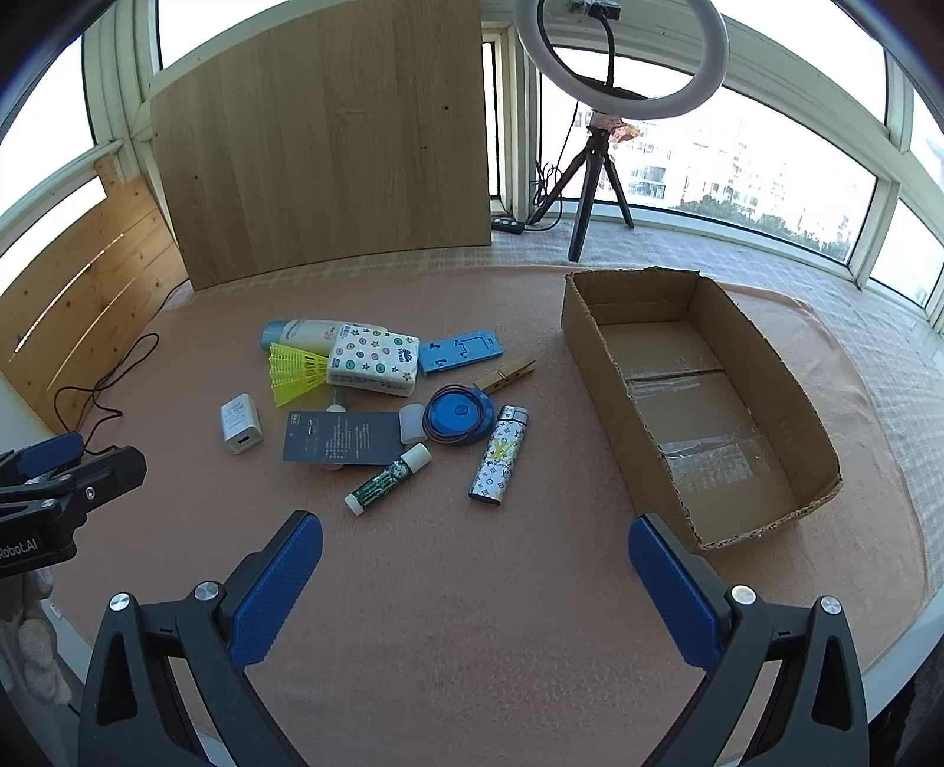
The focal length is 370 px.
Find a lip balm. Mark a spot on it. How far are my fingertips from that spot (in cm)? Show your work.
Where the fingertips would meet: at (476, 510), depth ~ 12.9 cm
Lip balm: at (386, 479), depth ~ 24.9 cm
Forward = object depth - fingertip depth = 24.9 - 12.9 = 12.0 cm
Right of the fingertips ~ -6.2 cm
Down from the fingertips ~ 1.3 cm
Distance = sqrt(forward**2 + right**2 + down**2) = sqrt(12.0**2 + (-6.2)**2 + 1.3**2) = 13.6 cm
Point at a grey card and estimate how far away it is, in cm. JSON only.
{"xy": [342, 440], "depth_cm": 27.0}
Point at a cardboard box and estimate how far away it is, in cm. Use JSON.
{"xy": [595, 366], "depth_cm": 27.0}
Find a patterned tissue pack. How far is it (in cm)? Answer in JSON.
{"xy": [374, 363], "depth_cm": 29.2}
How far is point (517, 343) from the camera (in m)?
0.34
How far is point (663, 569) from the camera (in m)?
0.08
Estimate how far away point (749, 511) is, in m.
0.21
